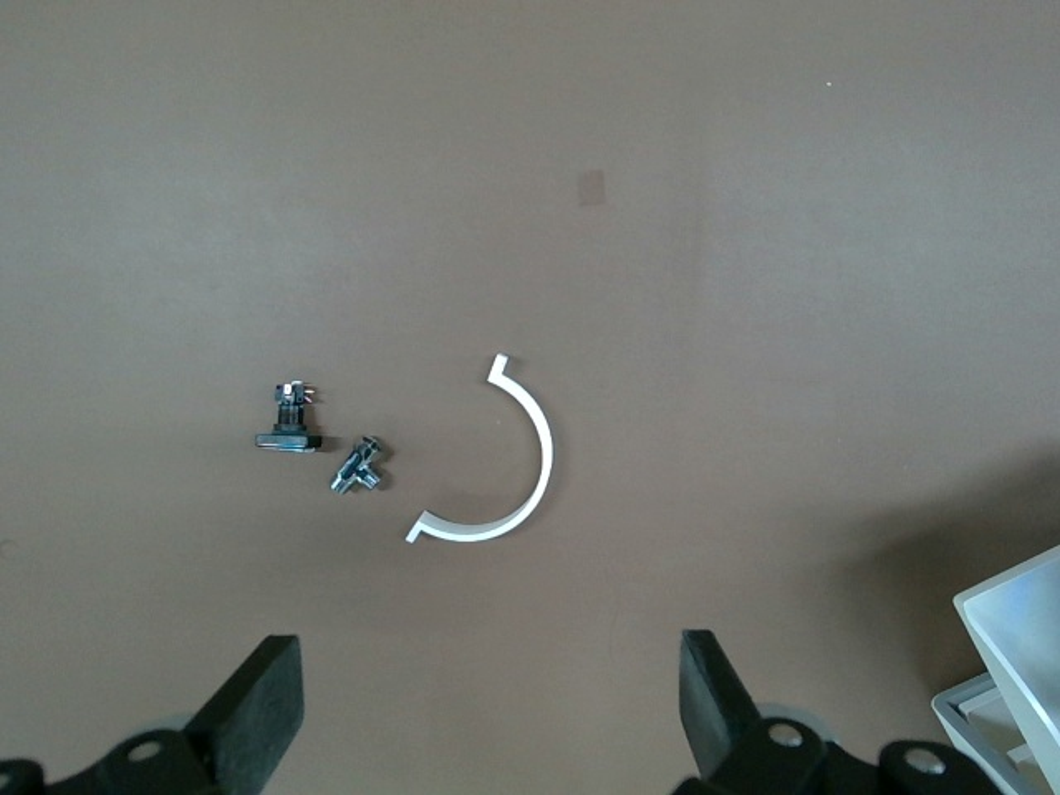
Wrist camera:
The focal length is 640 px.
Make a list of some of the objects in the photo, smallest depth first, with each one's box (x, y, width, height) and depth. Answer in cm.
- white plastic bin: [932, 674, 120, 121], 56.7 cm
- white curved plastic part: [406, 353, 147, 190], 60.4 cm
- black metal fitting: [331, 436, 50, 58], 60.6 cm

